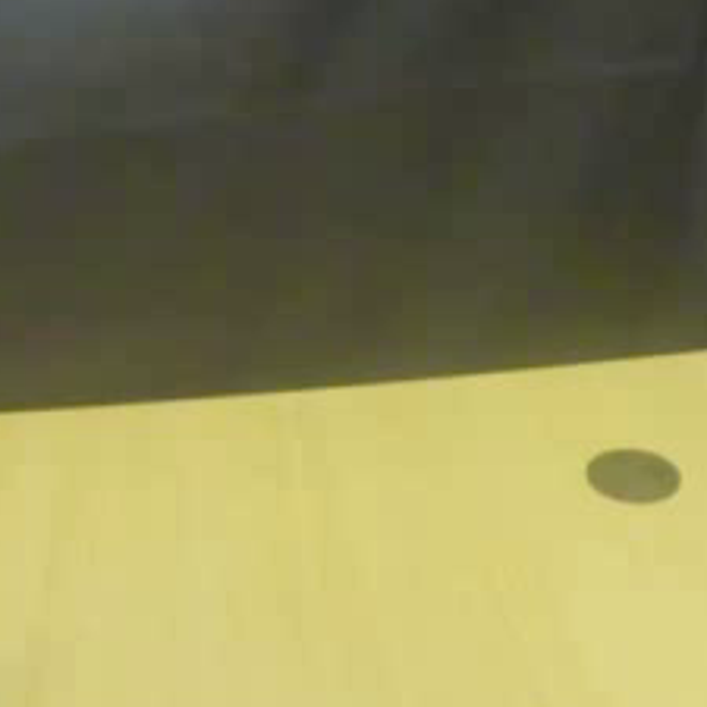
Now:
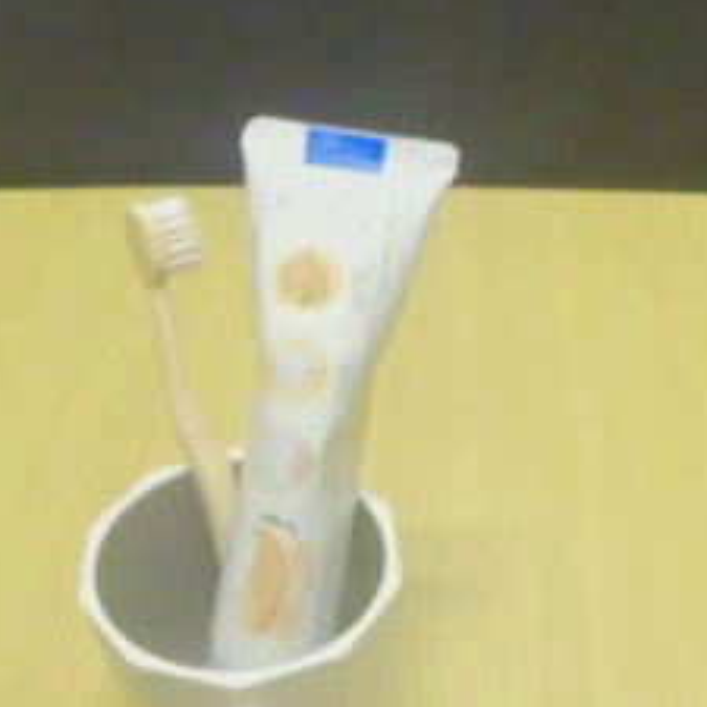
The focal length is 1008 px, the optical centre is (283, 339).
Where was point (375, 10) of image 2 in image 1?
[33, 248]
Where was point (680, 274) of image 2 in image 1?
[303, 458]
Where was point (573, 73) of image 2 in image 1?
[209, 289]
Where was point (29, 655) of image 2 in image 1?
out of view
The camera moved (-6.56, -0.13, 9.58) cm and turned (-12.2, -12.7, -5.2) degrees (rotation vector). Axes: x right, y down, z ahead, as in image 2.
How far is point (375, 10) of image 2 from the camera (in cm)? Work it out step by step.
Match in image 1: (33, 248)
Lens distortion: too large to triangulate
Depth ≈ 59.0 cm
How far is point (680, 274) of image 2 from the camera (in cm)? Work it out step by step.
Match in image 1: (303, 458)
Lens distortion: too large to triangulate
Depth ≈ 51.3 cm
